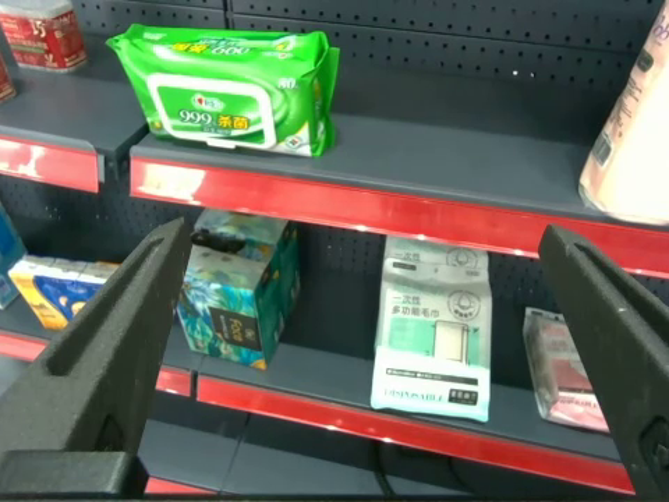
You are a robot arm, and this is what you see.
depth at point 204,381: 665 mm
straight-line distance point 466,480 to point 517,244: 660 mm
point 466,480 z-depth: 880 mm
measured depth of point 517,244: 405 mm
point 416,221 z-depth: 409 mm
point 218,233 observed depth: 640 mm
